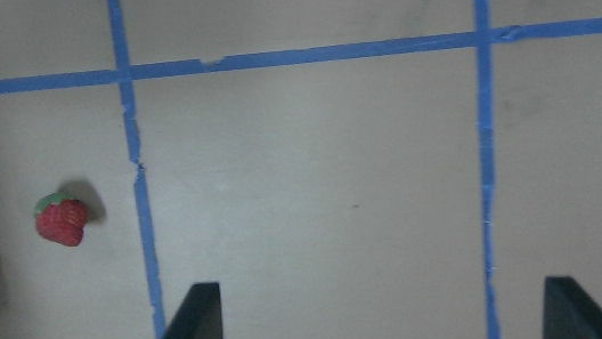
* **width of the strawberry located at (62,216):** 3.3cm
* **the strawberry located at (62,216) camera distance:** 36.4cm
